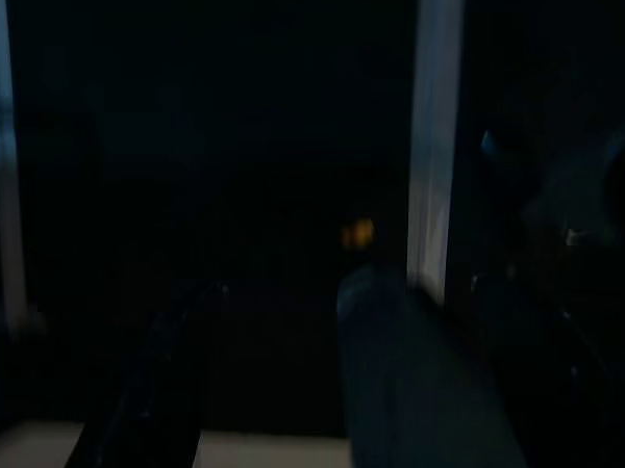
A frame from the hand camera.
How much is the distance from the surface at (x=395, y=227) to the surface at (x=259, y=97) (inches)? about 9.0 inches
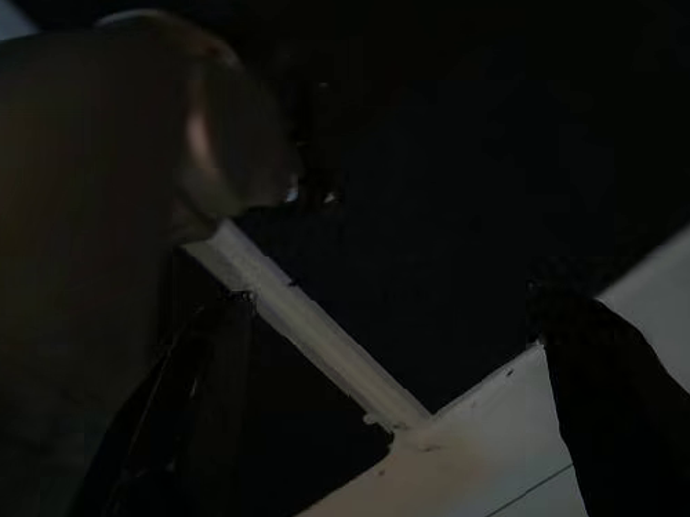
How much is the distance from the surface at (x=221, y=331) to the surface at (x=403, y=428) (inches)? about 24.9 inches
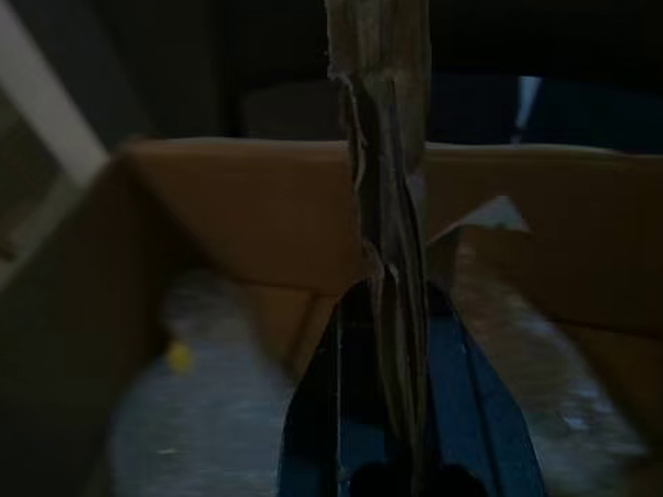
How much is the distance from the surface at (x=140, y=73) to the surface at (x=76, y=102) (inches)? about 4.0 inches
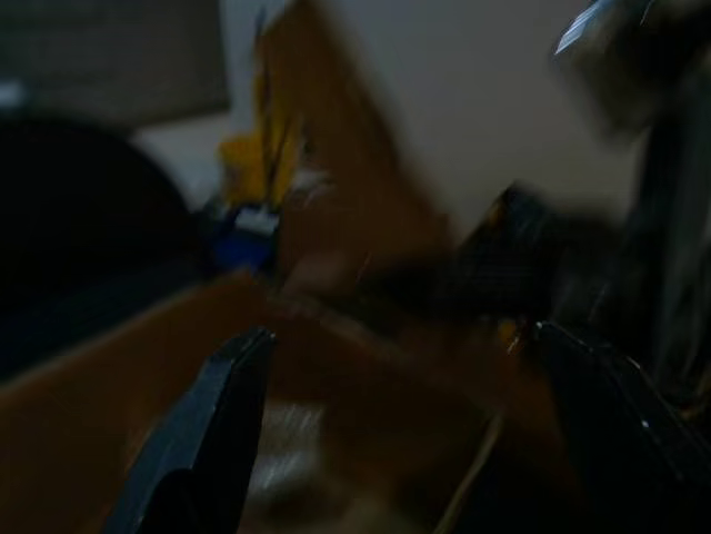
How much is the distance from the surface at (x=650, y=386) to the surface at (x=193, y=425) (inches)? about 3.0 inches
